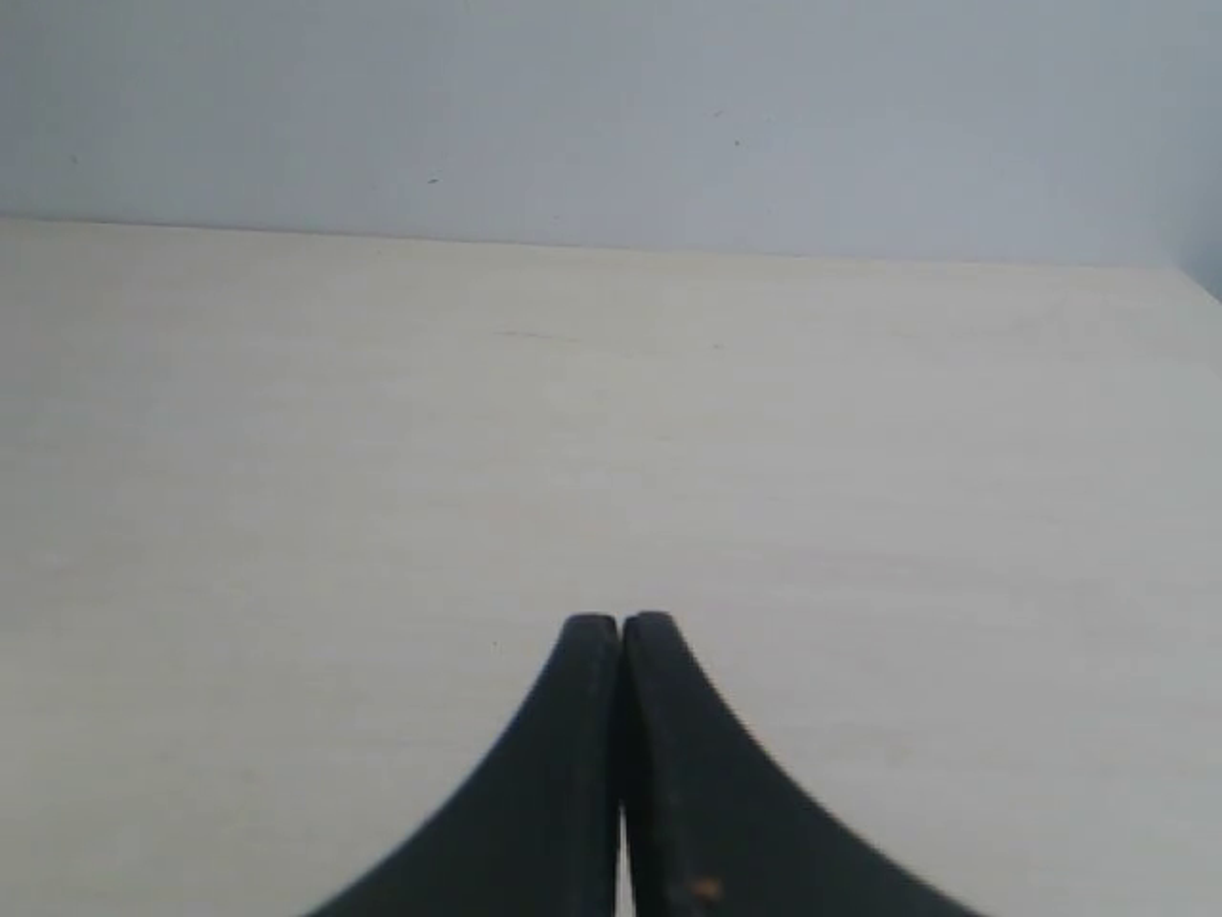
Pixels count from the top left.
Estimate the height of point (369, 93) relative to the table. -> Its height is 100 millimetres.
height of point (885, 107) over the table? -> It's 108 millimetres up.
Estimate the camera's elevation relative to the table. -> The camera is at 274 millimetres.
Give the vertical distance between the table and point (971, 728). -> Its height is 0 millimetres.
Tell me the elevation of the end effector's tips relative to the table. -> The drop is 180 millimetres.
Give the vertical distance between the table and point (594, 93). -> It's 108 millimetres up.
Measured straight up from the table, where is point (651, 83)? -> It's 116 millimetres up.
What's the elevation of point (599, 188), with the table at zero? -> It's 42 millimetres up.
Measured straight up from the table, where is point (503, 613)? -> It's 0 millimetres up.
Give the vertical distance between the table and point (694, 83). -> Its height is 118 millimetres.
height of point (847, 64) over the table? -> Its height is 134 millimetres.
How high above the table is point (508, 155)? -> Its height is 63 millimetres.
